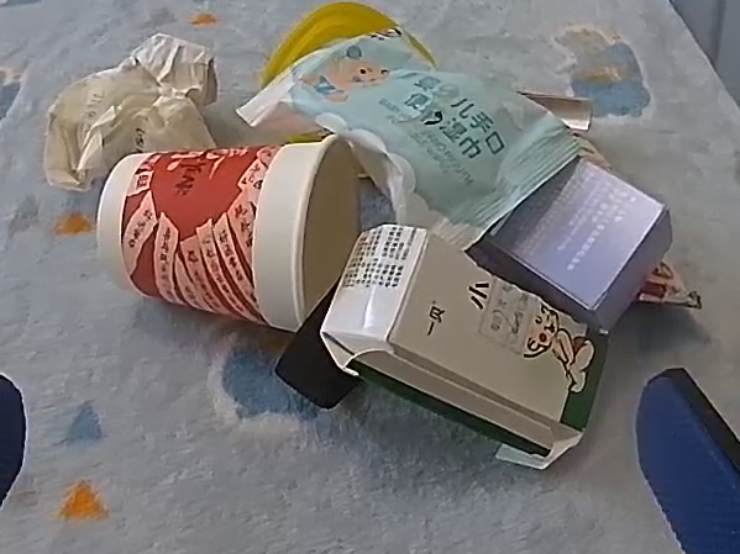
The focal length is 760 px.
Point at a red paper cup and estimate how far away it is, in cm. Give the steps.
Pixel: (247, 232)
Edge pixels: (223, 149), (236, 317)
Span in pixels = √((236 − 223)² + (317 − 149)²) = 169 px
Real span ≈ 5.6 cm
Distance = focal length × real span ÷ span in pixels = 760 × 5.6 ÷ 169 = 25.2 cm
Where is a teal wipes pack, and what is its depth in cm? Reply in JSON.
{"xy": [460, 149], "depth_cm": 24.3}
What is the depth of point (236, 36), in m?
0.42
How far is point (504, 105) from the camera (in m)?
0.25
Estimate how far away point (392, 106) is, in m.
0.25
